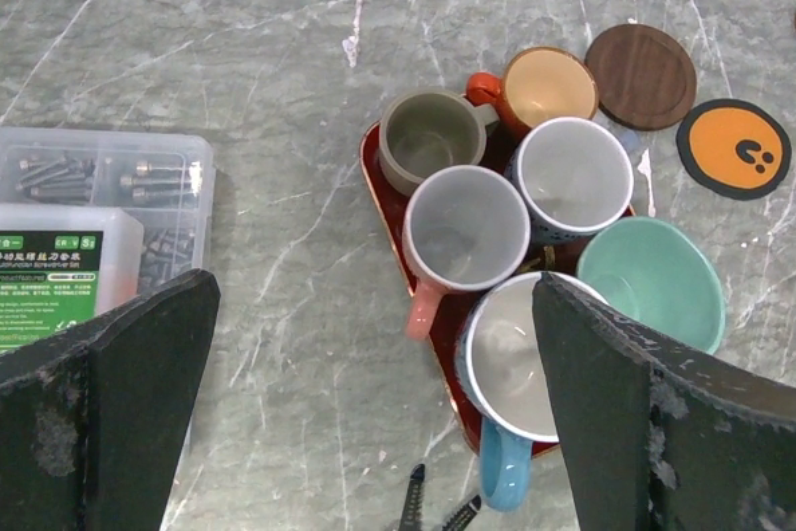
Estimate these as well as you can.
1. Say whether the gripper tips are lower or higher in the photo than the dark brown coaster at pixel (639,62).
Lower.
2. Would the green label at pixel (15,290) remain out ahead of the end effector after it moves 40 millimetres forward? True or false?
True.
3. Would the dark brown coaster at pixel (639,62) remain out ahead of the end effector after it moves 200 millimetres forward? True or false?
True.
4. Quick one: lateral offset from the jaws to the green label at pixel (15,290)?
Left: 18.5 centimetres.
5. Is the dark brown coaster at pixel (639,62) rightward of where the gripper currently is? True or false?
True.
